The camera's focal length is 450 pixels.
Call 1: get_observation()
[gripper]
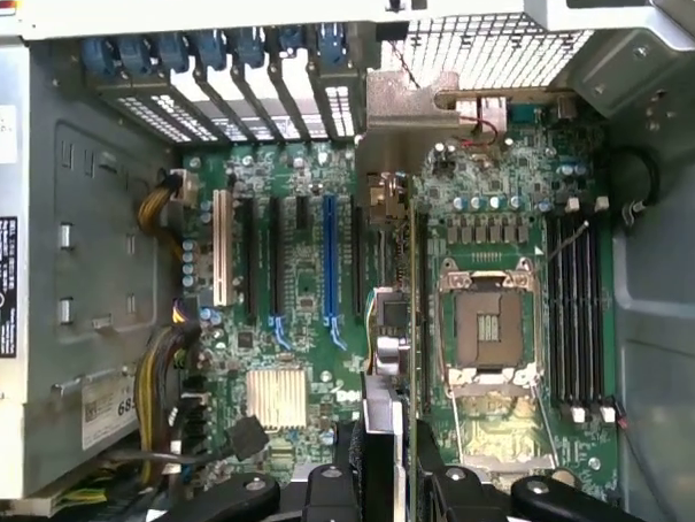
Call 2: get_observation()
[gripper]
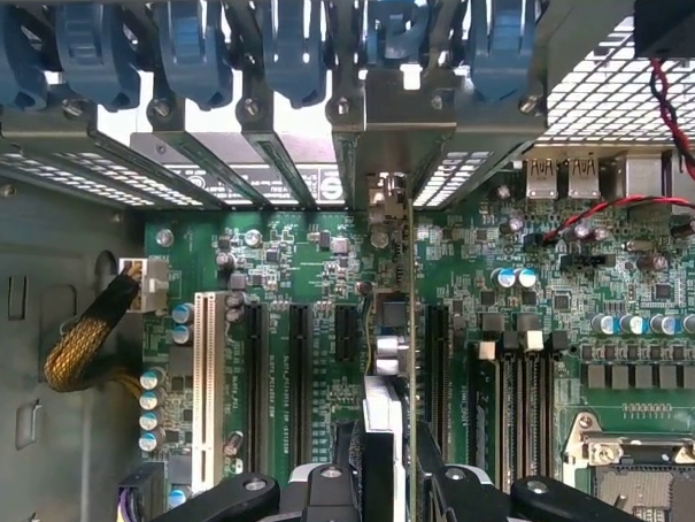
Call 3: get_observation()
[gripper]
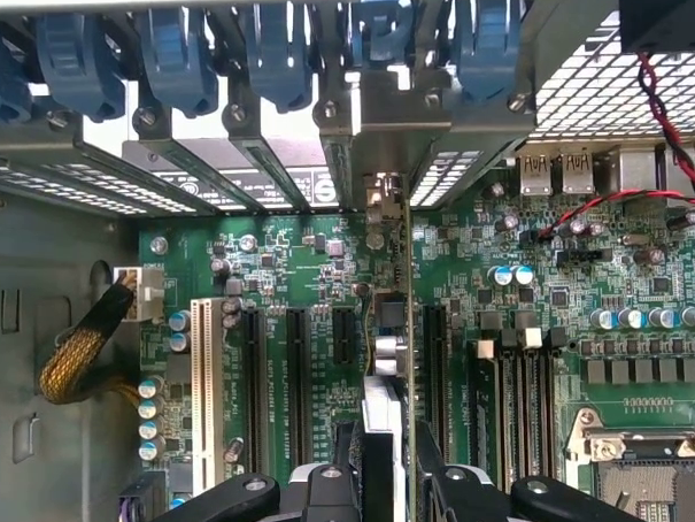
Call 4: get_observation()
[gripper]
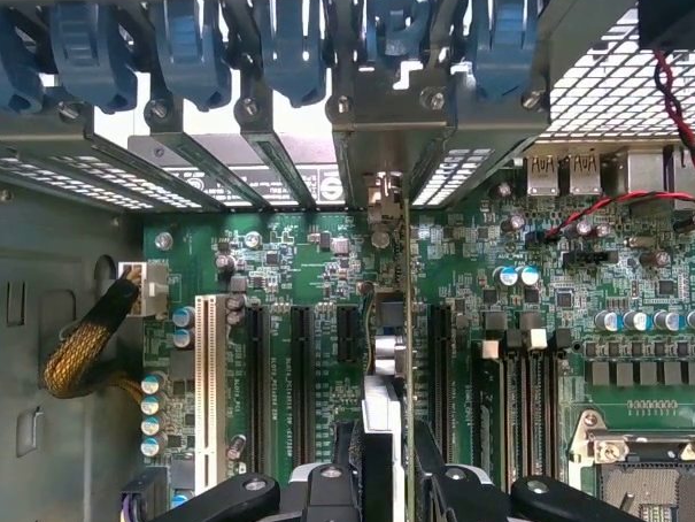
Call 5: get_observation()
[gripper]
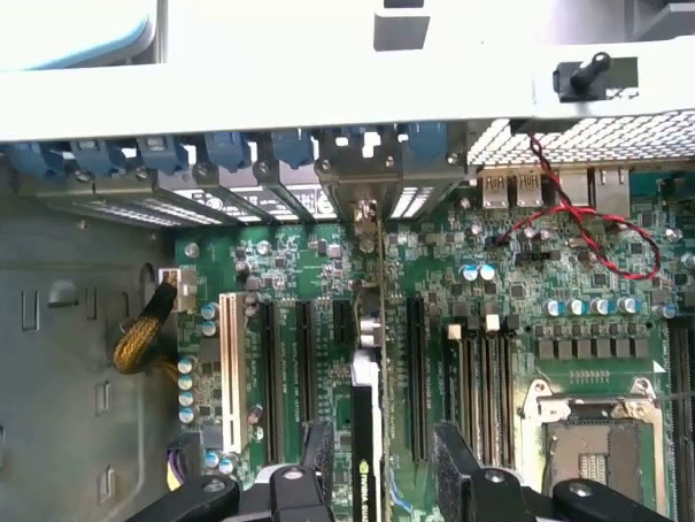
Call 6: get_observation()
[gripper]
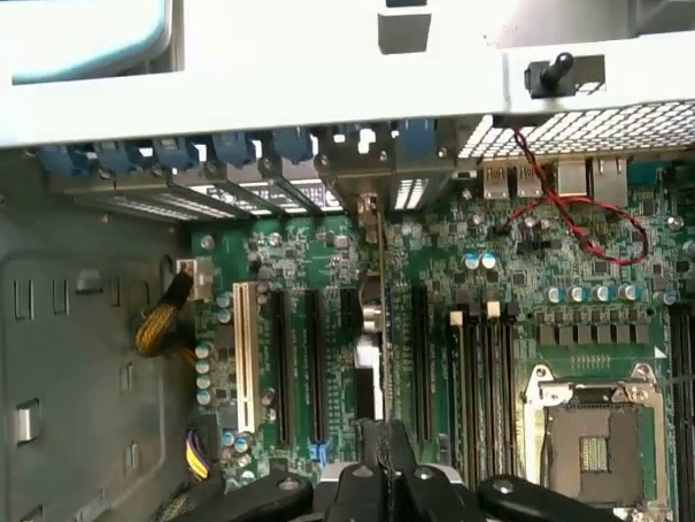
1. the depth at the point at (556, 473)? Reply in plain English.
It's roughly 10.0 inches from the lens.
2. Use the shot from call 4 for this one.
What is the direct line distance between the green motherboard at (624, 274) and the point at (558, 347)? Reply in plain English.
They're about 2.1 inches apart.
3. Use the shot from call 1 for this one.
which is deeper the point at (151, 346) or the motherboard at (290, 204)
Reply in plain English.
The motherboard at (290, 204), I'd say.
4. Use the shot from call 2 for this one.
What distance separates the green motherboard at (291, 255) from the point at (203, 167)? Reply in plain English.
Close to 3.2 inches.
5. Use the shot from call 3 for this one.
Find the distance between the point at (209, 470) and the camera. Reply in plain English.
I'd say 7.6 inches.
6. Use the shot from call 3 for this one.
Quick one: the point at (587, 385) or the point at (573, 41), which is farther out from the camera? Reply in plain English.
It would be the point at (587, 385).
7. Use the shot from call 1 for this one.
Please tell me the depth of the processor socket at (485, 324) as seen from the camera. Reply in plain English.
About 13.1 inches from the camera.
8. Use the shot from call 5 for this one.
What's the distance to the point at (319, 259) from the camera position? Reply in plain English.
Close to 10.2 inches.
